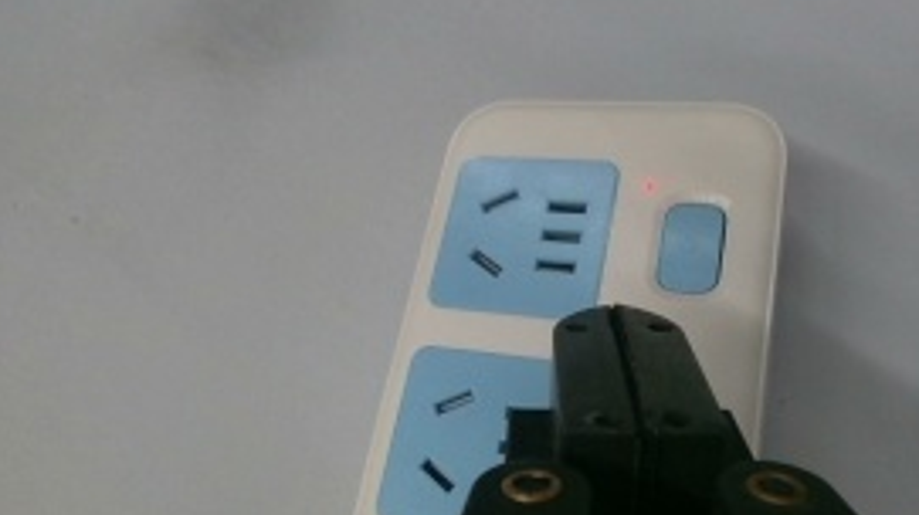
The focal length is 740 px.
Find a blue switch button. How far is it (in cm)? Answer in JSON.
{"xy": [693, 235], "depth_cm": 13.7}
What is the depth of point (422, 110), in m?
0.20
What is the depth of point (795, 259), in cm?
16.1
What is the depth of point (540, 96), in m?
0.19
